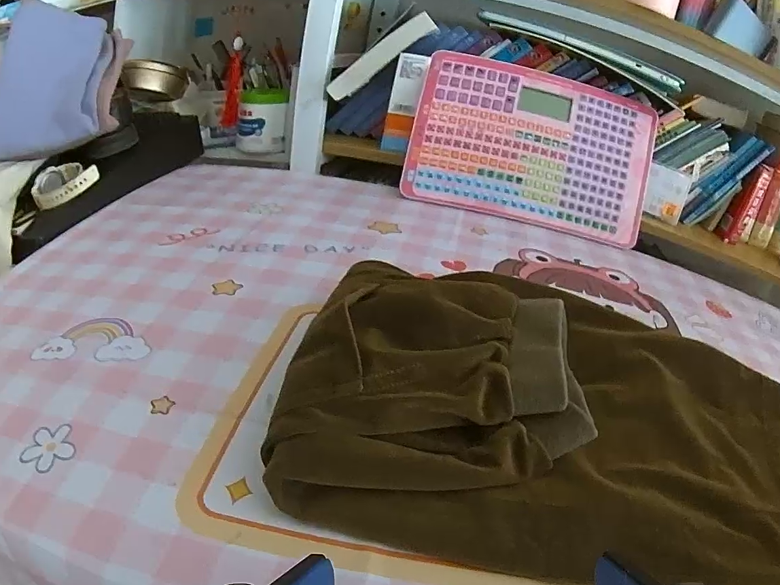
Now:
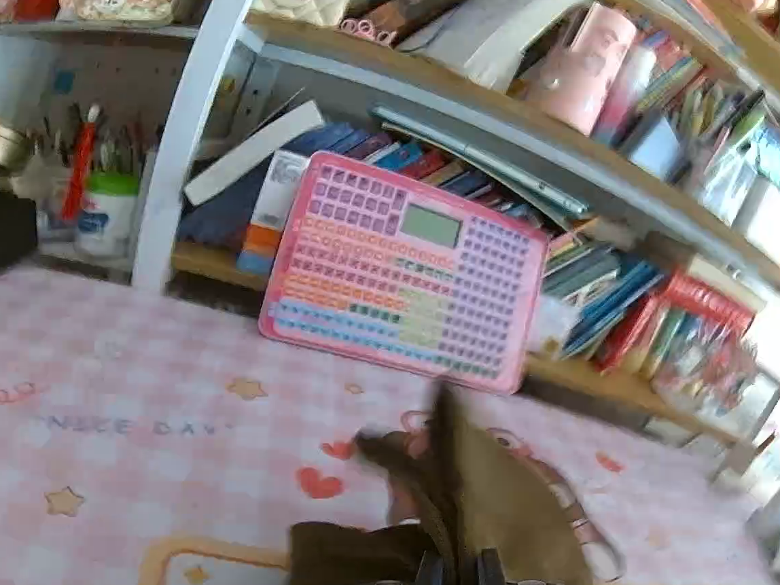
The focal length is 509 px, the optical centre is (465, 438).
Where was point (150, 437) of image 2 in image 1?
[300, 253]
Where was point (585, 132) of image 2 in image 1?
[669, 15]
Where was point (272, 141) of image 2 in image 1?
[396, 46]
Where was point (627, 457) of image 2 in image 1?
[740, 310]
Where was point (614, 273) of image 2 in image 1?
[726, 146]
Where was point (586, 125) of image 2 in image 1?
[669, 9]
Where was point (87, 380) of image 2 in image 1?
[251, 225]
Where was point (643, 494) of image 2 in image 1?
[747, 338]
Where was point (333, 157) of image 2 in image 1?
[451, 55]
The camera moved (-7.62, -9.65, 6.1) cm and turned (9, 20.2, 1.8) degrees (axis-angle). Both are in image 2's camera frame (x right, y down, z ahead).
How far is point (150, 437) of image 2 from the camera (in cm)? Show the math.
In image 1: (300, 253)
Lens distortion: too large to triangulate
Estimated depth ≈ 30.1 cm
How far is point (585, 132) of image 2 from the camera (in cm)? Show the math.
In image 1: (669, 15)
Lens distortion: too large to triangulate
Estimated depth ≈ 49.2 cm
